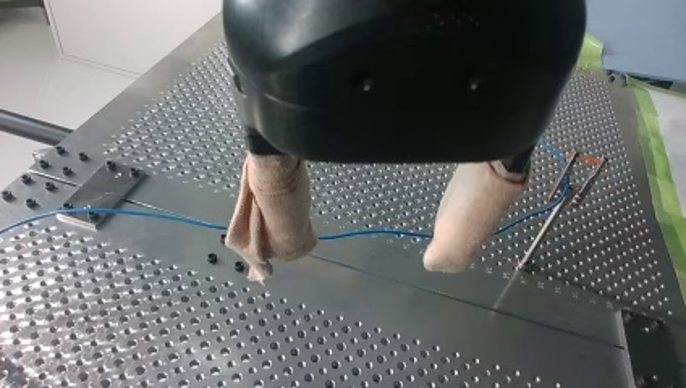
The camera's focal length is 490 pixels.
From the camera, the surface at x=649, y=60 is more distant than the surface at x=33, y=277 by 57.9 cm.
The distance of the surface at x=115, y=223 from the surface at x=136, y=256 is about 5.4 cm.
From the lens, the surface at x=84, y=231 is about 52.6 cm away.
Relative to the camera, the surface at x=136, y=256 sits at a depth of 51.5 cm.
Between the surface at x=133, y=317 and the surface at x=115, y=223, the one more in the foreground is the surface at x=133, y=317.
